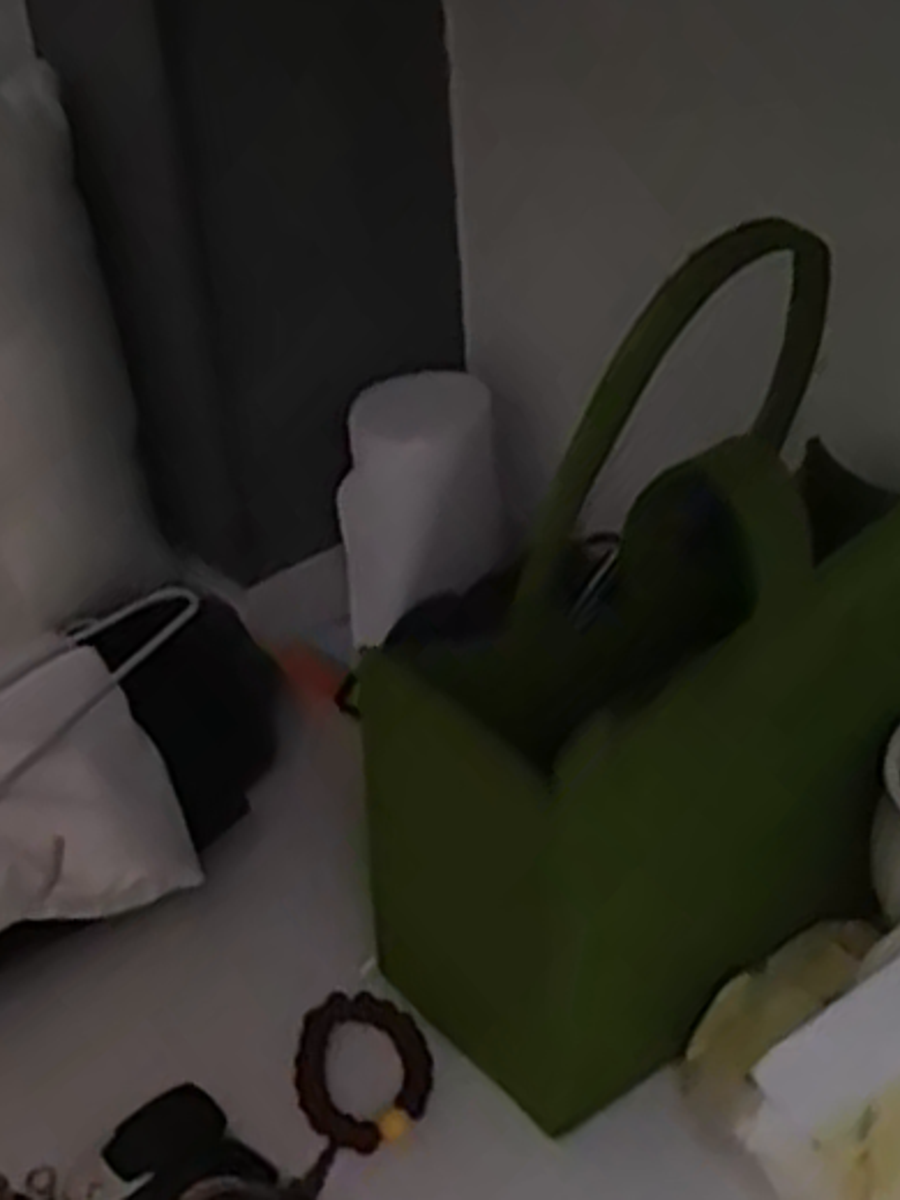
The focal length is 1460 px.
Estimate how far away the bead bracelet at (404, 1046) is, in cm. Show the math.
Edge pixels: (364, 991), (364, 1154)
Real span: about 7.5 cm
Span in pixels = 1154 - 991 = 163 px
Distance = focal length * real span / span in pixels = 1460 * 7.5 / 163 = 67.2 cm
